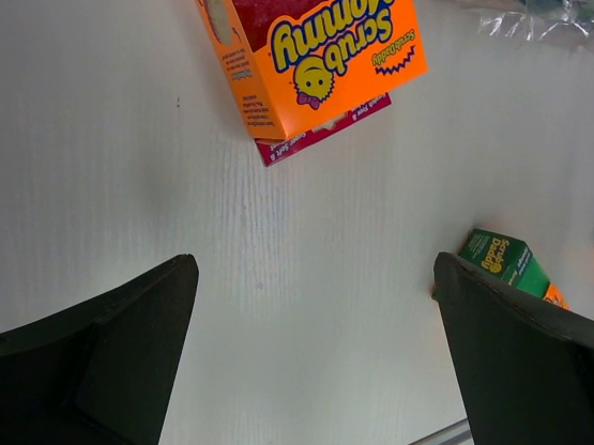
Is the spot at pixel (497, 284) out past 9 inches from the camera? No.
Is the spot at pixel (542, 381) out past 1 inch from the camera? Yes.
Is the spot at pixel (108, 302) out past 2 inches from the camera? Yes.
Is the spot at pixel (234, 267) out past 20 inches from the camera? No.
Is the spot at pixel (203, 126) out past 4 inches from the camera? Yes.
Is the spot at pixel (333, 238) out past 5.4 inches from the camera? Yes.
